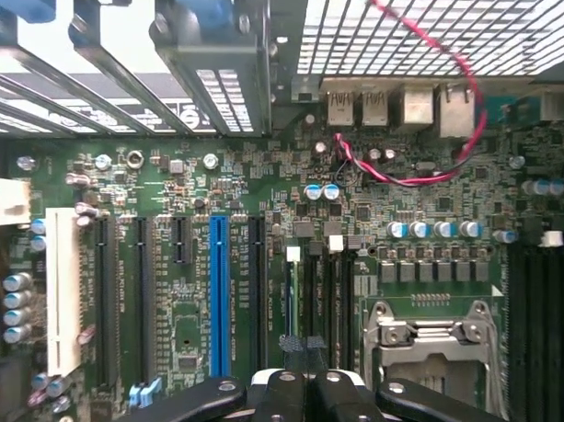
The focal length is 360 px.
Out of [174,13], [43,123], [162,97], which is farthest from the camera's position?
[43,123]

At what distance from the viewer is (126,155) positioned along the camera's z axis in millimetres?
201

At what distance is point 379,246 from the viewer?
203 mm

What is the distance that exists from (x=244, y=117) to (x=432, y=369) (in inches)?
6.67

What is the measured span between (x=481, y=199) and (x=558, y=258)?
5.5 centimetres

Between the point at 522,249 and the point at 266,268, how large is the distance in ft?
0.471

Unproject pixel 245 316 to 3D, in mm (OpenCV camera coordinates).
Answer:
(-21, 59, 202)

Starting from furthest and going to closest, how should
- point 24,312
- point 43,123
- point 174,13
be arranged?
point 24,312, point 43,123, point 174,13

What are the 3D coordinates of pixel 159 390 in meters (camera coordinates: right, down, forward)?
(-0.068, 0.100, 0.199)

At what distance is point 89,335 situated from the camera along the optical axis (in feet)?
0.626

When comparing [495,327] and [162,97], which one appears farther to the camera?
[495,327]

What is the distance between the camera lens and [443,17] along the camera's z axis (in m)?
0.114

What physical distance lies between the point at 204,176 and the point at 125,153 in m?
0.046

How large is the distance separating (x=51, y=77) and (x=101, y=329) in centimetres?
13.3

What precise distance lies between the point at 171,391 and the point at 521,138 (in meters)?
0.245

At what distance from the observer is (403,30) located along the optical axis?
0.122 meters

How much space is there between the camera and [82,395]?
200 mm

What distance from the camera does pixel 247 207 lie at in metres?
0.202

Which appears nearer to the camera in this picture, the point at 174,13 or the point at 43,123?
the point at 174,13

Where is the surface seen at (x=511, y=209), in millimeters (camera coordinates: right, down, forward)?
(131, -1, 204)

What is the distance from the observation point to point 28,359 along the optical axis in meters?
0.193

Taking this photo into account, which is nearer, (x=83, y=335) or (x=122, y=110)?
(x=122, y=110)

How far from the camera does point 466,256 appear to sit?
20.4cm
